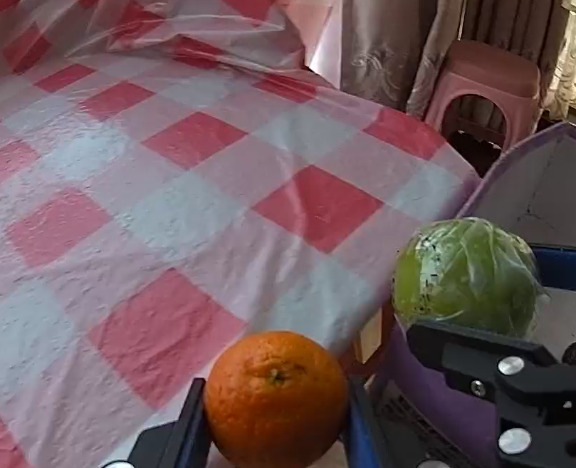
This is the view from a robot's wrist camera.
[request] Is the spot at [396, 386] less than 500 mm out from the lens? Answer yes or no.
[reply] yes
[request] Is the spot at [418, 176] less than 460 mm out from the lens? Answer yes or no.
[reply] yes
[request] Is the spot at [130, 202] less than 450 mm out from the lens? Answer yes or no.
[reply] yes
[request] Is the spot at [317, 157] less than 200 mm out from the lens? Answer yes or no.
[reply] no
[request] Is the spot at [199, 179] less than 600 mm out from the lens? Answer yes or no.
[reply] yes
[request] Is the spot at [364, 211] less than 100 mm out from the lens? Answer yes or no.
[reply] no
